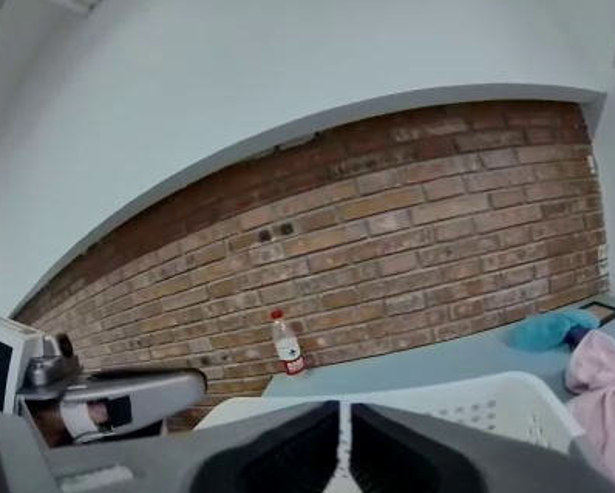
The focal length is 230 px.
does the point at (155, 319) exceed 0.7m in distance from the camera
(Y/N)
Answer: Y
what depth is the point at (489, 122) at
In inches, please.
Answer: 21.1in
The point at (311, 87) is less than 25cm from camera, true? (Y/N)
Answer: N
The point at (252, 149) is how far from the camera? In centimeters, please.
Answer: 61.9cm
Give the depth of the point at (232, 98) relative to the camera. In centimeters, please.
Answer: 56.6cm
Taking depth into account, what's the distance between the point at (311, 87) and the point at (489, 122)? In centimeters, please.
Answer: 50.5cm
